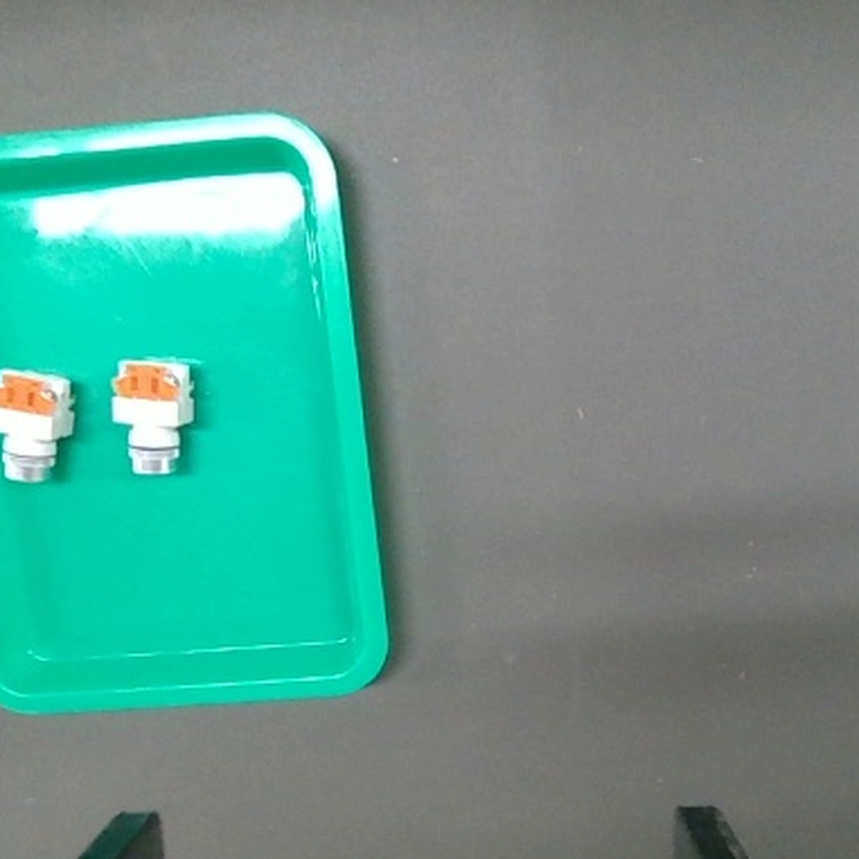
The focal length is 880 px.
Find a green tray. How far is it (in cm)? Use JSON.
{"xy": [217, 582], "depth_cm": 55.0}
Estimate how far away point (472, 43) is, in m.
0.47
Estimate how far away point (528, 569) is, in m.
0.54
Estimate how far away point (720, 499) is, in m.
0.53
